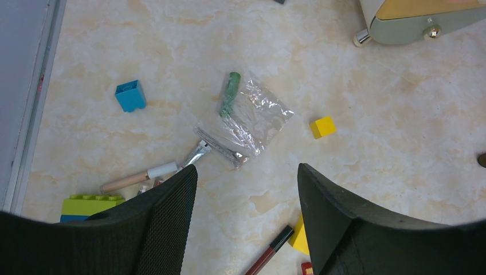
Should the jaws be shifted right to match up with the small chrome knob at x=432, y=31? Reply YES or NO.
YES
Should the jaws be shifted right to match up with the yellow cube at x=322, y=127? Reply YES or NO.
YES
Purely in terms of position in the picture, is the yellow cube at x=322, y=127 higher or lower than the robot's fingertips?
higher
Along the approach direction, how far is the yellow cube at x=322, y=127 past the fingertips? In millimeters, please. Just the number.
160
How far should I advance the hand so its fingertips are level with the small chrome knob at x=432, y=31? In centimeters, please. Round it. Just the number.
26
